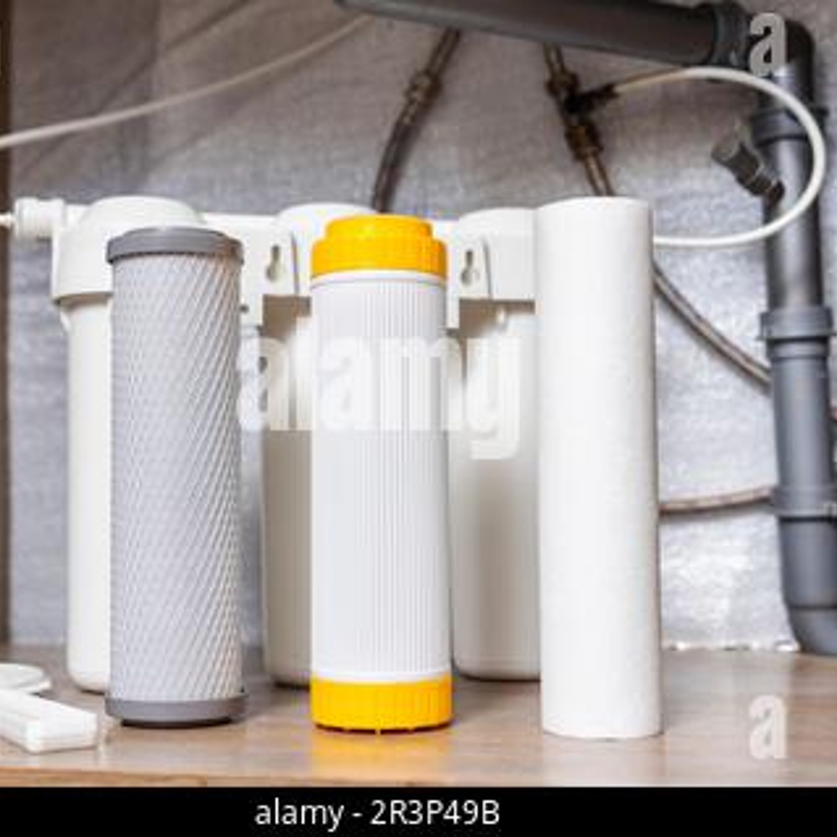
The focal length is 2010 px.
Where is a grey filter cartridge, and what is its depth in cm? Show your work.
Pixel: (177, 476)
Opposite edges: (171, 229), (177, 722)
Span in the image = sqrt((177 - 171)^2 + (722 - 229)^2) = 493 px
Actual span ≈ 24.2 cm
Distance = focal length * actual span / span in the image = 2010 * 24.2 / 493 = 98.7 cm
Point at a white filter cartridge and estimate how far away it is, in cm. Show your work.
Pixel: (599, 473)
Opposite edges: (594, 200), (599, 735)
Span in the image = sqrt((599 - 594)^2 + (735 - 200)^2) = 535 px
Actual span ≈ 25.6 cm
Distance = focal length * actual span / span in the image = 2010 * 25.6 / 535 = 96.2 cm
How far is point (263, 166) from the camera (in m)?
1.43
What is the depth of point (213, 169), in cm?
143.8
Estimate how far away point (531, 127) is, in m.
1.38
